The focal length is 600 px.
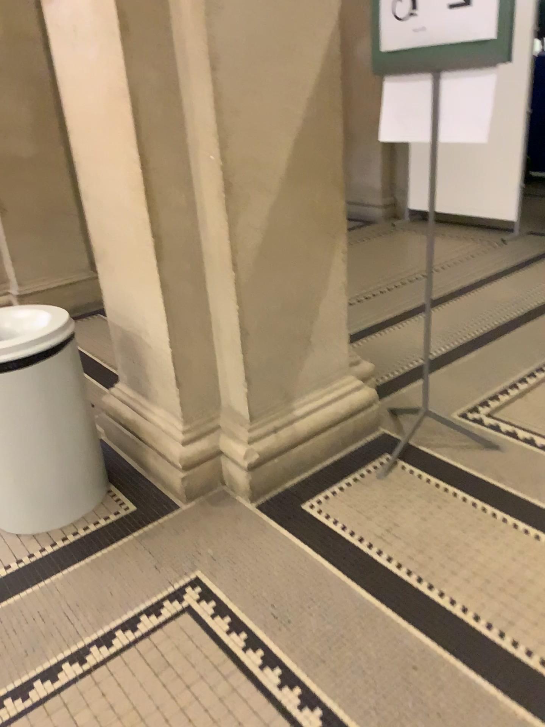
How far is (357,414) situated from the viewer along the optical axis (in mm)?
2562

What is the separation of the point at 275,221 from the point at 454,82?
0.72m

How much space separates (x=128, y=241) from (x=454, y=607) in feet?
5.22

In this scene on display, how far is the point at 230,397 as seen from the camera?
2248 millimetres

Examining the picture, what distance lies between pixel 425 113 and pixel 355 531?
145 cm

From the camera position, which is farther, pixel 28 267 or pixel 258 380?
pixel 28 267

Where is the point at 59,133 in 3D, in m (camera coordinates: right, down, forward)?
(-1.44, -1.54, 4.07)

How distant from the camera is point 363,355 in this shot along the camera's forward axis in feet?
11.2

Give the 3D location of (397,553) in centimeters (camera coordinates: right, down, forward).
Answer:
(41, 63, 198)

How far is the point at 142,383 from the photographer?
252cm

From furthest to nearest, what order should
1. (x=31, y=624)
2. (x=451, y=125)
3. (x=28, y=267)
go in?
(x=28, y=267) > (x=451, y=125) > (x=31, y=624)

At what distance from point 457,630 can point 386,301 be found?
2763mm

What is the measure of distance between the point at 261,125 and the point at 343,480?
134cm

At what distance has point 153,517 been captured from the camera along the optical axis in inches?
88.8

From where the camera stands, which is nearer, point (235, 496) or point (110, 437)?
point (235, 496)

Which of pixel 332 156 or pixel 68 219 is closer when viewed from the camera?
pixel 332 156

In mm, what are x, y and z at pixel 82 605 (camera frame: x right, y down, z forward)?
(-592, 753, 1870)

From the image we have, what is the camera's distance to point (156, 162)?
6.29 ft

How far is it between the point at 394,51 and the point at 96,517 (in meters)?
1.96

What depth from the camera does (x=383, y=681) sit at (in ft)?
5.13

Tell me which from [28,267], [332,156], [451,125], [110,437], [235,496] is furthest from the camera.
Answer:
[28,267]

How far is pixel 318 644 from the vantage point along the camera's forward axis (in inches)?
66.1

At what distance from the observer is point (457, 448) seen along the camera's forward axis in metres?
2.49
